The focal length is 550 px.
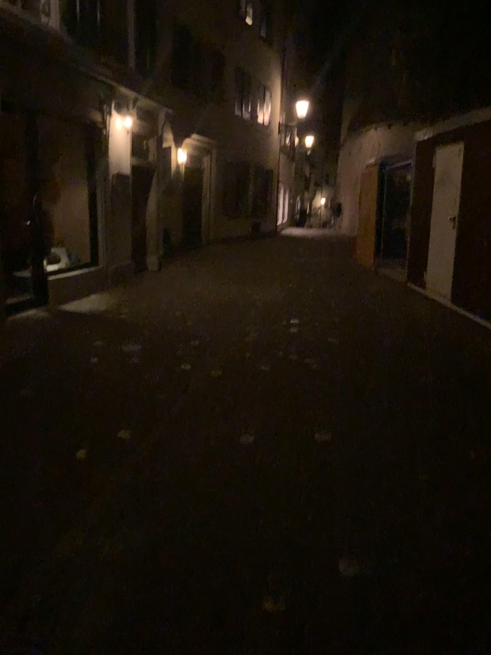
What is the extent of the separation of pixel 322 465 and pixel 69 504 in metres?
1.30

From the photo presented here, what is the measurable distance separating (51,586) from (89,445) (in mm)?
1102

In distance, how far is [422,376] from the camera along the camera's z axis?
4.34 metres

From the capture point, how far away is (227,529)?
7.90 ft

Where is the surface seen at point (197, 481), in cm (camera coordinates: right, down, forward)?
(-24, 82, 280)

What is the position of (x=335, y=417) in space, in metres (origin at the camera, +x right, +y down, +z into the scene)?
(0.59, 0.63, 3.57)

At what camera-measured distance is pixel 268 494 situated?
2.67 m

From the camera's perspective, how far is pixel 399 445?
10.4ft

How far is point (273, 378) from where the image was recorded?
4301 millimetres

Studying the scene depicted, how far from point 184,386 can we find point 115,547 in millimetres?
1886

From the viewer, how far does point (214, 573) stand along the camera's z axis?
84.6 inches

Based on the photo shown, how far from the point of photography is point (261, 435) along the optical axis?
10.9 feet

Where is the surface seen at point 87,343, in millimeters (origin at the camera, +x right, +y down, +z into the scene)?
(-1420, 203, 4922)

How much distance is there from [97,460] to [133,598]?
107cm

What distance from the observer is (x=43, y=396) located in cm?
372

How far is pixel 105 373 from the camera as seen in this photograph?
167 inches
